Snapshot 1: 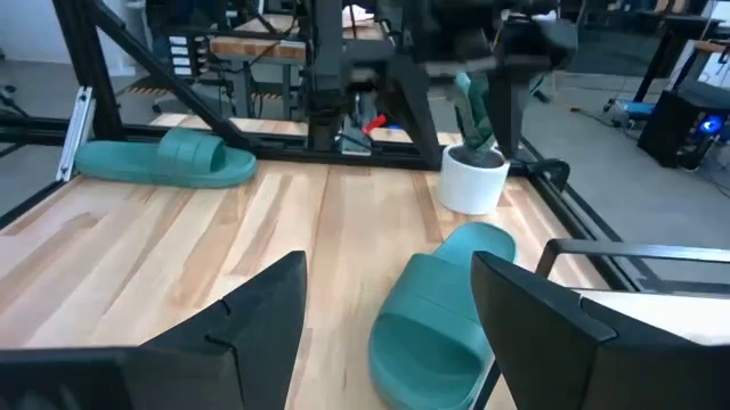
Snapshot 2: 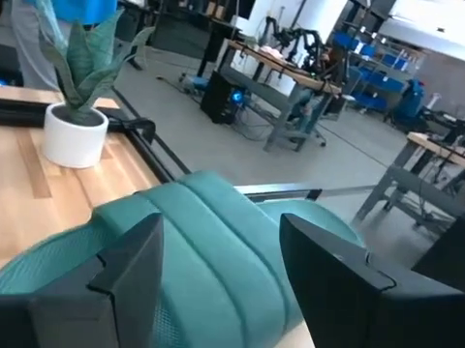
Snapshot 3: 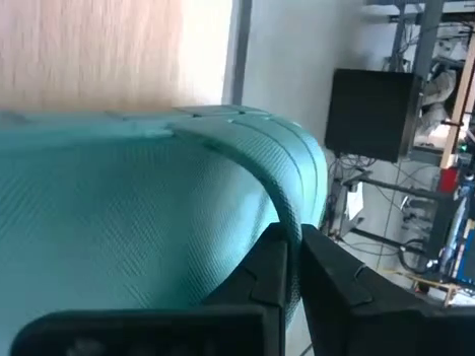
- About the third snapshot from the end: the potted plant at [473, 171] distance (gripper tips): 42.9 cm
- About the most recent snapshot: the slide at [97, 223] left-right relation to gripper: left
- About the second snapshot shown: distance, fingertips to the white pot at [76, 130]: 42.6 cm
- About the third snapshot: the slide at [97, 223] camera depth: 10.4 cm
